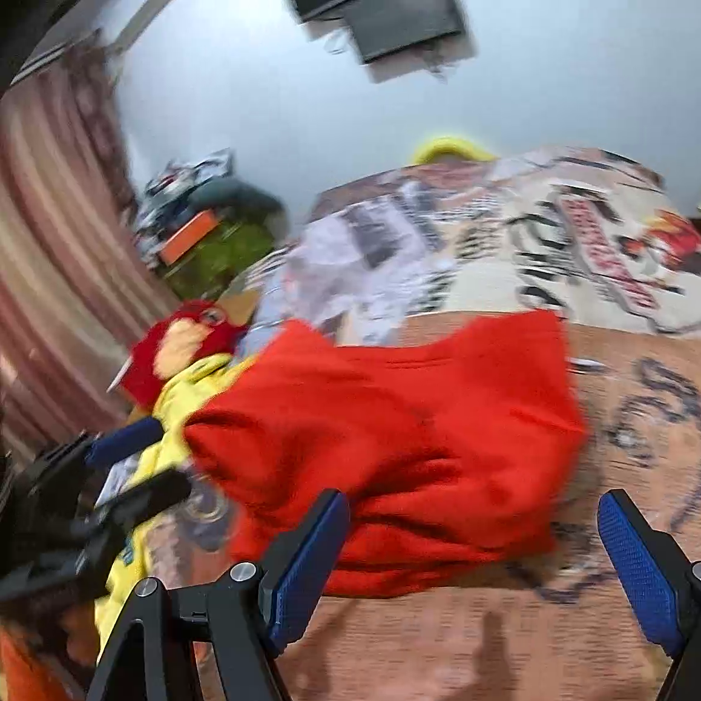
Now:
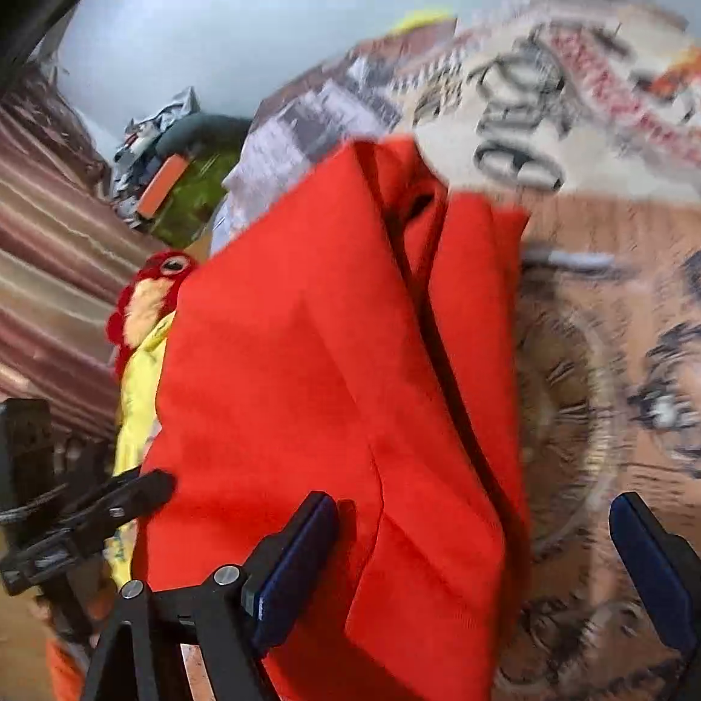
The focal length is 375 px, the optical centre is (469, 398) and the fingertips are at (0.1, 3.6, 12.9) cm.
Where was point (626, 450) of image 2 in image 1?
[604, 454]
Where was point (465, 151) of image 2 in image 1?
[506, 286]
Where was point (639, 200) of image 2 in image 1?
[612, 329]
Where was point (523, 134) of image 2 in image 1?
[546, 279]
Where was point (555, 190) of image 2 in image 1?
[563, 321]
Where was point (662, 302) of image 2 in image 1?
[624, 385]
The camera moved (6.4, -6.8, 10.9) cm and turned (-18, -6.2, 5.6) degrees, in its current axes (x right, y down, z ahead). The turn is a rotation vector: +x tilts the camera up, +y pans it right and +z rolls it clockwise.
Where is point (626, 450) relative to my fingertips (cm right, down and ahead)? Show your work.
Same point in image 1: (604, 454)
Lens distortion: small
With the camera's turn undone = (604, 454) rotated by (18, 6.2, -5.6) degrees = (653, 319)
Parallax in y = 319 − 450 = -131 px
Pixels from centre = 319 − 398 = -79 px
Depth = (focal length × move down − pixels from centre × move ahead) / parallax = (375 × (-6.8) − (-79) × 10.9) / (-131) = (-2550 − (-861.1)) / (-131) = -1688.9 / (-131) = 12.9 cm
Right of the camera ≈ 5.8 cm
Down from the camera ≈ 1.9 cm
Offset = (right, down, depth) − fingertips = (5.8, 1.9, 12.9) − (0.1, 3.6, 12.9) = (5.7, -1.7, 0.0) cm
If I closed now, would that point be between the fingertips? no
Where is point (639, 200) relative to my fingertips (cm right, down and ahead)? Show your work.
Same point in image 1: (612, 329)
Lens distortion: too large to triangulate
Depth ≈ 15.6 cm
Right of the camera ≈ 8.6 cm
Down from the camera ≈ -10.0 cm
Offset = (right, down, depth) − fingertips = (8.6, -10.0, 15.6) − (0.1, 3.6, 12.9) = (8.5, -13.6, 2.7) cm
If I closed now, would that point be between the fingertips? no
